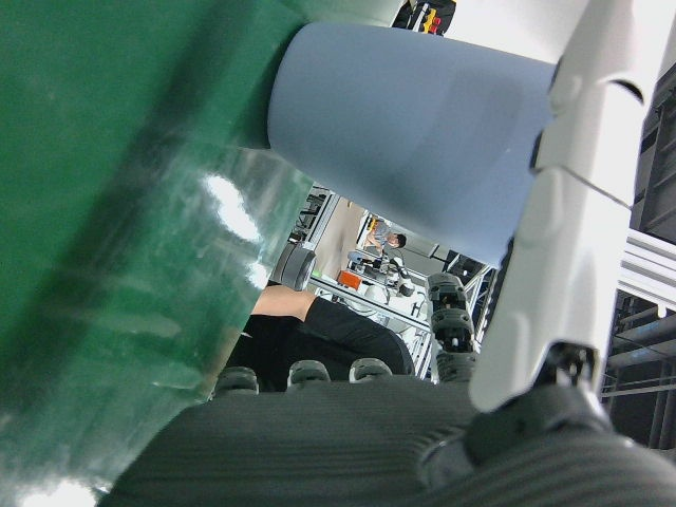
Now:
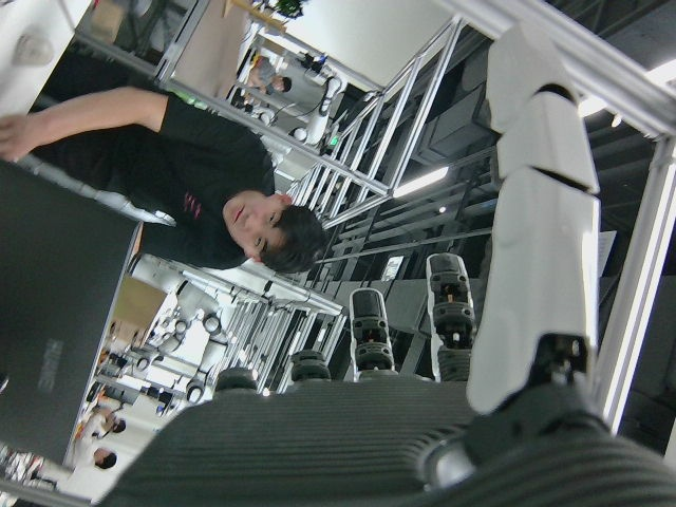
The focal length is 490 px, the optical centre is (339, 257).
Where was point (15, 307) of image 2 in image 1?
out of view
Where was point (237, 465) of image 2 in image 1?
on the gripper
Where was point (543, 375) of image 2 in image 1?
on the gripper
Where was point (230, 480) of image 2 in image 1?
on the gripper
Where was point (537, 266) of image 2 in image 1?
moved
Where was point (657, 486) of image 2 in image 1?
on the gripper
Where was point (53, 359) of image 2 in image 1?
out of view
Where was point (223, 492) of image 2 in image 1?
on the gripper
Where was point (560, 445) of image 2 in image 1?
on the gripper
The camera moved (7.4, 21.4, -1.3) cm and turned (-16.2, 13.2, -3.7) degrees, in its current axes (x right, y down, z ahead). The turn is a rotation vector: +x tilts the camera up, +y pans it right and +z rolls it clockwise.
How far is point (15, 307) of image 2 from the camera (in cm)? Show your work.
Match in image 1: out of view, so can't triangulate
Depth ≈ 59.9 cm
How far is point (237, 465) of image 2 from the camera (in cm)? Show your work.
Match in image 1: it moves with the camera, so can't triangulate
Depth ≈ 8.2 cm
